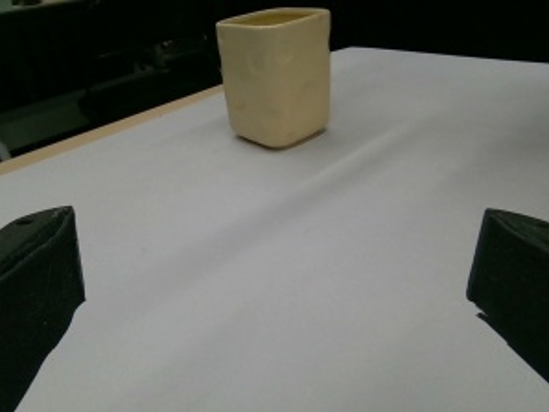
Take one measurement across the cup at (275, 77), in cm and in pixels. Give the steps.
True span ≈ 9.7 cm
Edges: (223, 77), (328, 77)
Apparent span = 328 − 223 = 105 px
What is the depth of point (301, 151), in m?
0.378
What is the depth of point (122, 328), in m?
0.220
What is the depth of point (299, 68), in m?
0.345
